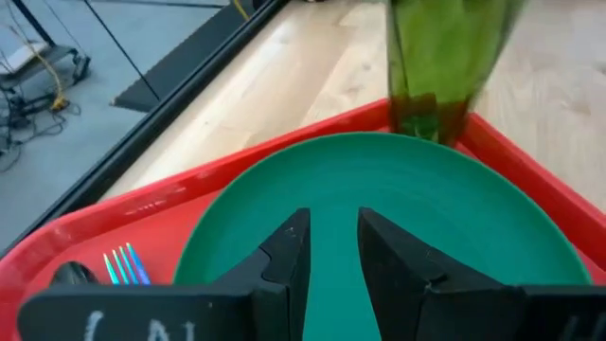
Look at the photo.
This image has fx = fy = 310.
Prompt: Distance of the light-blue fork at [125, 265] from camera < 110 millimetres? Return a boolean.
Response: false

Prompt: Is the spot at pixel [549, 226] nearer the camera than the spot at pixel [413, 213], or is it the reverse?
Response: spot at pixel [549, 226]

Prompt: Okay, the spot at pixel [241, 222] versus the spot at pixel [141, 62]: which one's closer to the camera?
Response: spot at pixel [241, 222]

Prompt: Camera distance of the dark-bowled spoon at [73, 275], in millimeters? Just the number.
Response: 229

